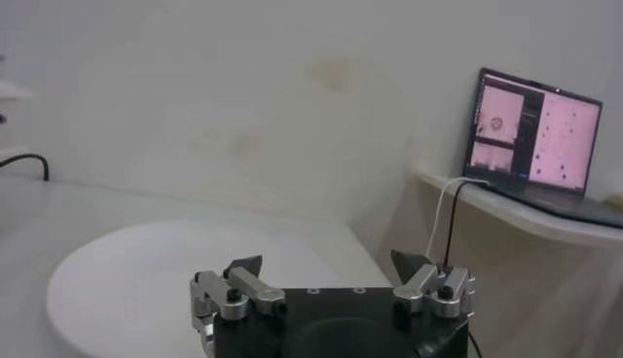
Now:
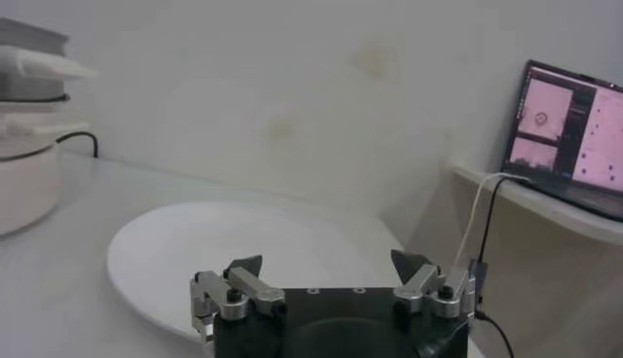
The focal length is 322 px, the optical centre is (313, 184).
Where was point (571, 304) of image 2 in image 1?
[537, 299]
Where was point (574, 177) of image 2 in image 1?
[530, 177]
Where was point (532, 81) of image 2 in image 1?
[486, 87]
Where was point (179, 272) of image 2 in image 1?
[132, 300]
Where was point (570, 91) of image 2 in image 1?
[522, 97]
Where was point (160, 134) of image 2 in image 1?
[117, 153]
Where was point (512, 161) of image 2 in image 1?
[473, 164]
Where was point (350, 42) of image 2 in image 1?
[310, 54]
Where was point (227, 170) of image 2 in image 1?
[190, 187]
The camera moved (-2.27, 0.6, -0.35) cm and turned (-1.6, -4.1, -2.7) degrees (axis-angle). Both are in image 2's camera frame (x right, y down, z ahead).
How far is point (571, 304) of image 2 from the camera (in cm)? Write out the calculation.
In image 1: (537, 299)
Lens distortion: small
Without the rotation = (537, 299) rotated by (1.6, 4.1, 2.7) degrees = (565, 306)
Parallax in x = 565 − 571 = -6 px, too small to triangulate
Depth ≈ 84.9 cm
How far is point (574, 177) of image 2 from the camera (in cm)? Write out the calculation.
In image 1: (530, 177)
Lens distortion: small
Without the rotation = (530, 177) rotated by (1.6, 4.1, 2.7) degrees = (566, 179)
Parallax in x = 566 − 574 = -8 px, too small to triangulate
Depth ≈ 73.3 cm
